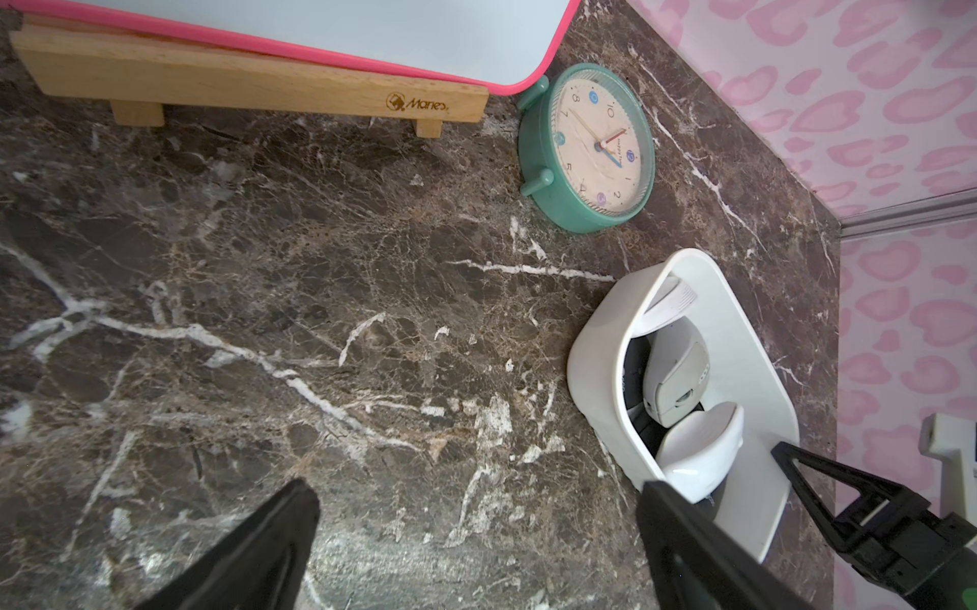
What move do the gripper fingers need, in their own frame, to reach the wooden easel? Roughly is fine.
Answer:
Left by 14 centimeters; up by 11 centimeters; forward by 9 centimeters.
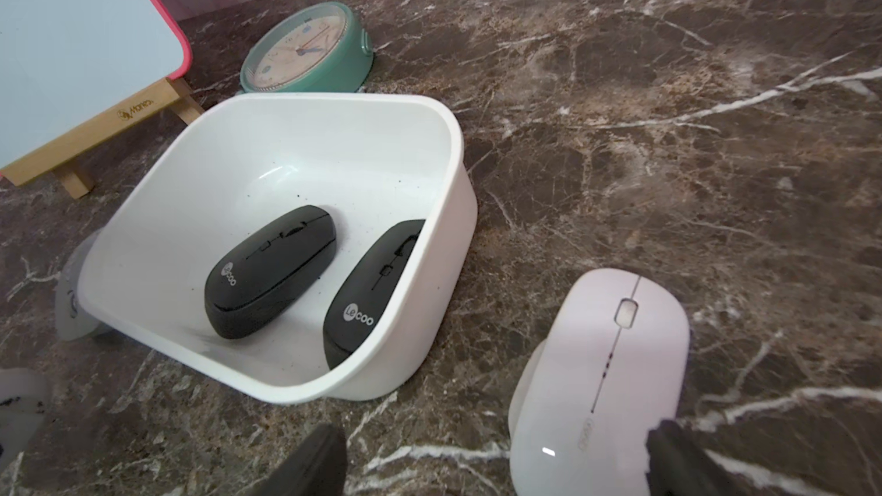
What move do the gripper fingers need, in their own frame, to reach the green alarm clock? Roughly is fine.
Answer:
Left by 17 centimeters; up by 5 centimeters; forward by 33 centimeters.
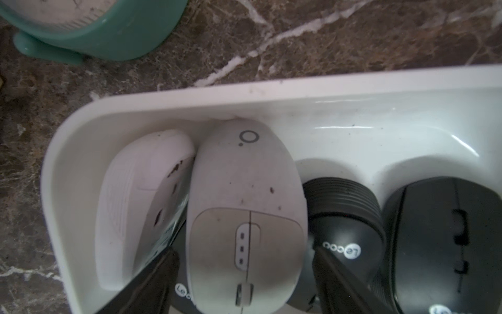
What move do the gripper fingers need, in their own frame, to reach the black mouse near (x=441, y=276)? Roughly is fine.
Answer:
Right by 11 centimeters; down by 1 centimeter; back by 0 centimeters.
